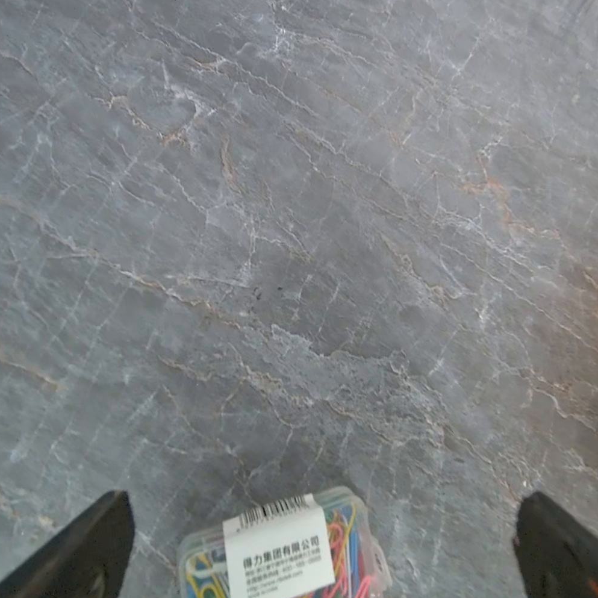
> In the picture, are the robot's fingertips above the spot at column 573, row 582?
Yes.
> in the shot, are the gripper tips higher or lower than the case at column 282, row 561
The gripper tips are higher in the shot.
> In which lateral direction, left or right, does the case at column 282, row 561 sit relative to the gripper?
Pretty sure it's left.
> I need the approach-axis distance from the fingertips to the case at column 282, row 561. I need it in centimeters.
2.2 centimeters from the fingertips.
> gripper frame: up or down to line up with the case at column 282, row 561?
You'd move down.
